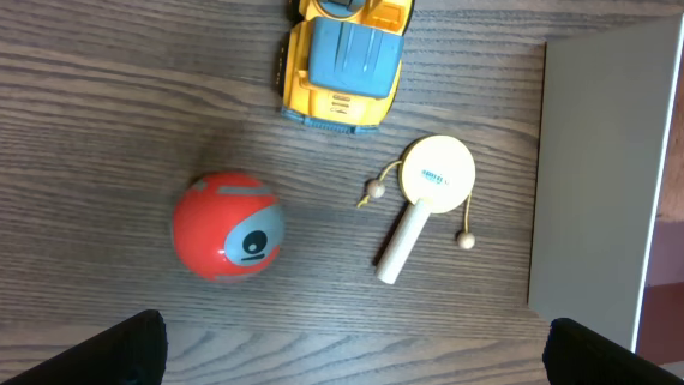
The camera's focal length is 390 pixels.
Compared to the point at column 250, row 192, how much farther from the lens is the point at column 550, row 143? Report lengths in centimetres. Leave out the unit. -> 4.6
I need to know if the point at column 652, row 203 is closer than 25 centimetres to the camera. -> Yep.
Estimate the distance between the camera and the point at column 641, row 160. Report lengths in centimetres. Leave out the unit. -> 18.0
